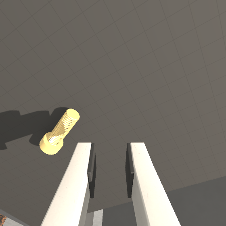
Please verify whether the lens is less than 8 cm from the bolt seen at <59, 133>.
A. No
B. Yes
A
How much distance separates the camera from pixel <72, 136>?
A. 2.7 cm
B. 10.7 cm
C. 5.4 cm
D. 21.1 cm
D
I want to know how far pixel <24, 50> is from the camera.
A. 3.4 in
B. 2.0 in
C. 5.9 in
C
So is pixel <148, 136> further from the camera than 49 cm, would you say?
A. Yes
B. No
B
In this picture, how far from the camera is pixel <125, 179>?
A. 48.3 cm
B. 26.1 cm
B
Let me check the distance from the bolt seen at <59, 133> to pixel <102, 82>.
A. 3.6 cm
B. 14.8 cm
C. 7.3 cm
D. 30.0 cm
C
